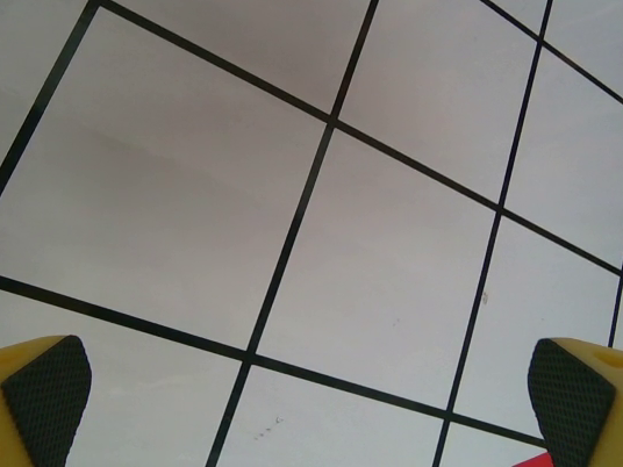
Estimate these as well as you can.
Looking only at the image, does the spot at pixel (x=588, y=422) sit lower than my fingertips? yes
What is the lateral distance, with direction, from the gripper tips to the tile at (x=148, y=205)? left: 0.056 m
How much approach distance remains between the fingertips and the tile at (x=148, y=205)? about 0.074 m
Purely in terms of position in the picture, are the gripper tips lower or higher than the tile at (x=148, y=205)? lower
